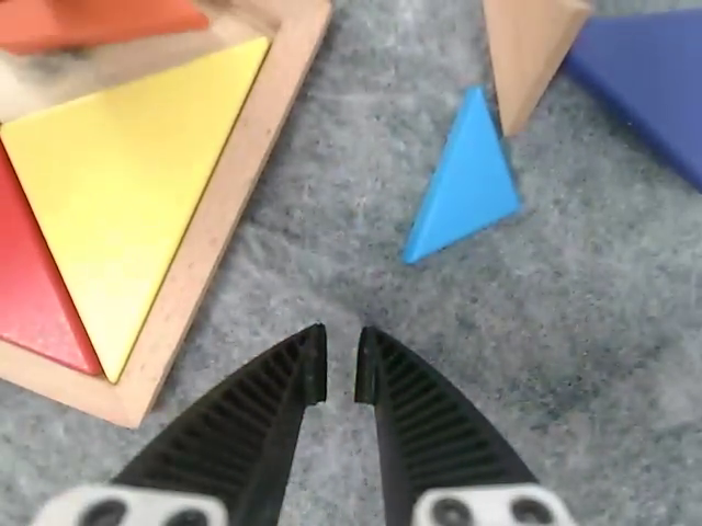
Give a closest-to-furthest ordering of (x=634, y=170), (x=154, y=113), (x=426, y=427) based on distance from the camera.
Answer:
1. (x=426, y=427)
2. (x=154, y=113)
3. (x=634, y=170)

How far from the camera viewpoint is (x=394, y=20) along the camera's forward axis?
130 mm

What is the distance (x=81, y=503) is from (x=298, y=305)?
0.075 metres

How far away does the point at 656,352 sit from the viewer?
149 mm

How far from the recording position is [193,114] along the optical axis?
0.122 meters

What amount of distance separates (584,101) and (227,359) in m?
0.124

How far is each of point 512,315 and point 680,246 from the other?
0.174 feet

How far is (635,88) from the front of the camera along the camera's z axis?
13.0cm

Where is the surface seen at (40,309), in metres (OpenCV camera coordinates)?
(-0.080, 0.011, 0.124)

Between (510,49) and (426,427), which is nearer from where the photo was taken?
(426,427)

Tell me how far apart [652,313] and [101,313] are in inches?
6.05

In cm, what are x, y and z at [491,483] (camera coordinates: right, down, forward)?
(2.1, 3.6, 8.0)

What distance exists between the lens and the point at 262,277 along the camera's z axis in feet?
0.450

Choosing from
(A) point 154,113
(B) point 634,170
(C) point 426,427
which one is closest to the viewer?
(C) point 426,427

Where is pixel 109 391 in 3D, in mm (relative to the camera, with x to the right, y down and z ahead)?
(-66, 33, 129)

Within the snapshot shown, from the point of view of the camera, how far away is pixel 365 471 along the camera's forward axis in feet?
0.484

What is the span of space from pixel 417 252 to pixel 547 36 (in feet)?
0.201

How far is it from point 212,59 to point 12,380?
0.316ft

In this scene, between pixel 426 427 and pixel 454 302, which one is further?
pixel 454 302

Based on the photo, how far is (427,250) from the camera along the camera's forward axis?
13.1 cm

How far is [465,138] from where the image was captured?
0.127 m

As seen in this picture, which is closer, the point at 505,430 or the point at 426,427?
the point at 426,427

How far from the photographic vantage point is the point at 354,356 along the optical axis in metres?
0.142
